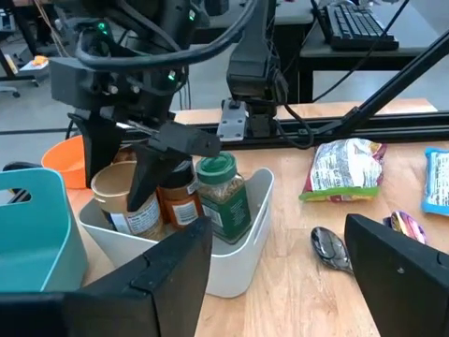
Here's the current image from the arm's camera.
Before grasping, the arm should get the tan-lidded jar at x=120, y=195 into the image centre. Should the camera yaw left or right?
Left
If a tool must reach the green-lidded jar at x=219, y=195 from the side not facing the tan-lidded jar at x=120, y=195, is that right or left, from the camera's view?
Right
